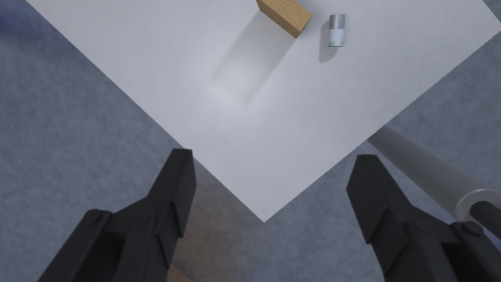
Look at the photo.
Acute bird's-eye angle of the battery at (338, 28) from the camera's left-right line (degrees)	90 deg
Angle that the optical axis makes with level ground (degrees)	72 deg
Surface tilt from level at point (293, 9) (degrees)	0 deg
